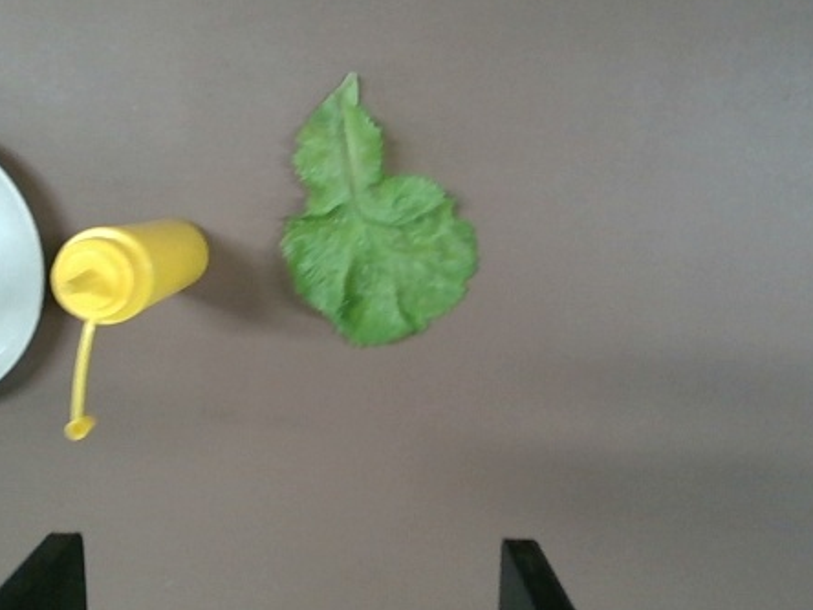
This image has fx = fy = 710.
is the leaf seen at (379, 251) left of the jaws No.
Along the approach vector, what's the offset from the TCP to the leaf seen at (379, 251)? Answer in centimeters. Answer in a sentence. Along where the gripper points, the separation between its tips and the leaf seen at (379, 251) is 30.3 centimeters.
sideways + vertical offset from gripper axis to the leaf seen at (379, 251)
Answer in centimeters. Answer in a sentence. The in-plane displacement from the gripper axis to the leaf seen at (379, 251) amounts to 3.6 centimeters right and 5.4 centimeters up.
